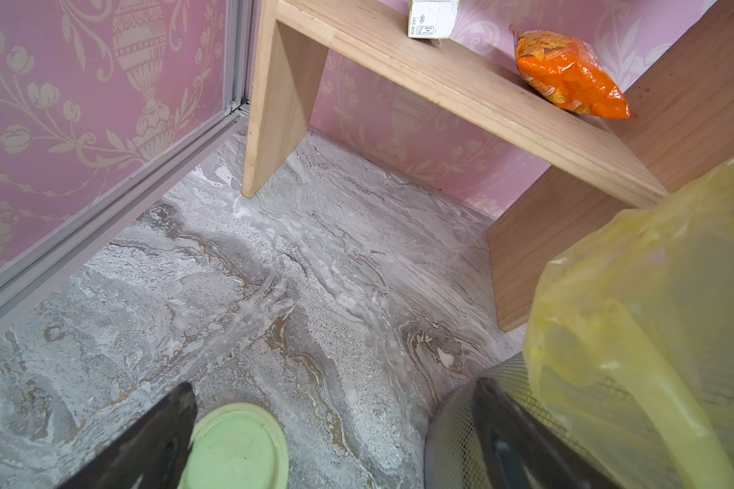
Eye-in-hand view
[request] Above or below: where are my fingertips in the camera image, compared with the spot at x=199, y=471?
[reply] In the camera image, the fingertips are above the spot at x=199, y=471.
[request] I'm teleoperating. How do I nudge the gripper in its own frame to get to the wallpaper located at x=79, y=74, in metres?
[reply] Go 0.252 m left, 0.094 m up and 0.252 m forward.
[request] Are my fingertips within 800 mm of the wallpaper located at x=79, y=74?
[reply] Yes
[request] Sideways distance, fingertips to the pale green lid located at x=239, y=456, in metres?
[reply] 0.073 m left or so.
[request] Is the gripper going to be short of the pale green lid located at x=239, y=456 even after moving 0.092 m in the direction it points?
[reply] No
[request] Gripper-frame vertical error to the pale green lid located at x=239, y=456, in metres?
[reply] You'd move 0.150 m down.
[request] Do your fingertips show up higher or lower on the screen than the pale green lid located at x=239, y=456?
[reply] The fingertips are higher in the image.
